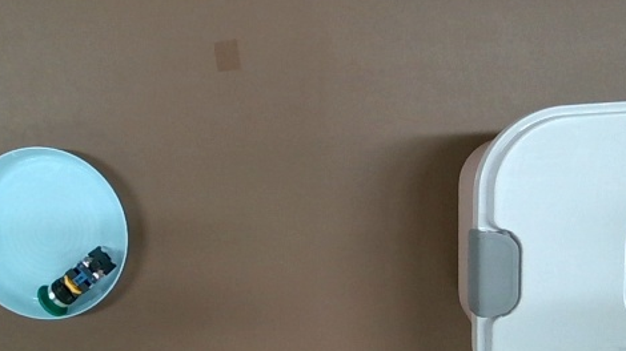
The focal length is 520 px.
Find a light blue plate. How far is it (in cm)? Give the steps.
Location: (39, 208)
Endpoints: (43, 148), (43, 318)
Size in the image = 318 - 148 = 170 px
Actual size ≈ 18.1 cm
Distance = focal length × actual size / size in the image = 520 × 18.1 / 170 = 55.4 cm
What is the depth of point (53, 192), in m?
0.550
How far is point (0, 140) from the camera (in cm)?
54.9
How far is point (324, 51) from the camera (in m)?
0.510
